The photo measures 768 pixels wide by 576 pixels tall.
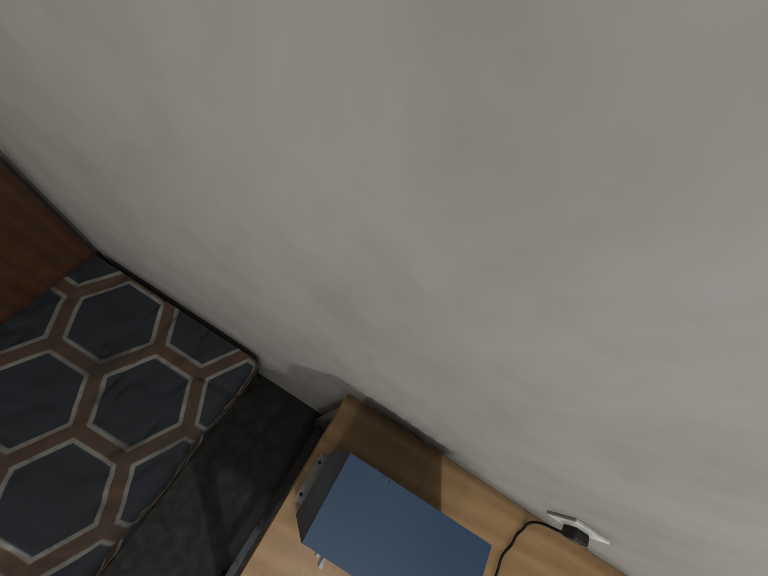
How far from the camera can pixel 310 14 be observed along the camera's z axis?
166mm

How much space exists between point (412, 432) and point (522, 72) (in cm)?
81.4

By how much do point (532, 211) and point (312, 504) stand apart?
0.646 m

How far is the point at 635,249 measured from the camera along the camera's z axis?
175mm

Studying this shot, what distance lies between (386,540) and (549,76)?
64.9cm

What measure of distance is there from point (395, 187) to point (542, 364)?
20.9cm

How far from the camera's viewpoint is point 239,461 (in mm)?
1353

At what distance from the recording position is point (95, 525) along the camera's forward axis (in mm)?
822

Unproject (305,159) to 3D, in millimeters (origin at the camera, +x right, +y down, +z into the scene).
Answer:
(-60, -97, 249)

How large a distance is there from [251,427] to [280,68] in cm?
150.5

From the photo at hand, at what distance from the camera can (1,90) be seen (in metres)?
0.448

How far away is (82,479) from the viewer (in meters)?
0.852

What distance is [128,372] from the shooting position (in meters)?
0.972

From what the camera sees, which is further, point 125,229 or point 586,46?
point 125,229

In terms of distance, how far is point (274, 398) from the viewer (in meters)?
1.482

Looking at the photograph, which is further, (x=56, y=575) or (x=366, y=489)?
(x=56, y=575)

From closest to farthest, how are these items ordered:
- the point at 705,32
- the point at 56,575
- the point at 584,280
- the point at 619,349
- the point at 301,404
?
the point at 705,32
the point at 584,280
the point at 619,349
the point at 56,575
the point at 301,404

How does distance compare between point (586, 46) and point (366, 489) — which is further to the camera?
point (366, 489)

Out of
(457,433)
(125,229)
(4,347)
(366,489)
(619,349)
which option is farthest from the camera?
(4,347)

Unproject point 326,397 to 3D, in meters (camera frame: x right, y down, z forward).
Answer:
(-0.187, 0.356, 1.071)

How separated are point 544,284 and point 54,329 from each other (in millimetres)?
1301

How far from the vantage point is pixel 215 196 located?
14.60 inches

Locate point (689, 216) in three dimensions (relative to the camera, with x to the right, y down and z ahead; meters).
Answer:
(0.139, -0.033, 0.150)
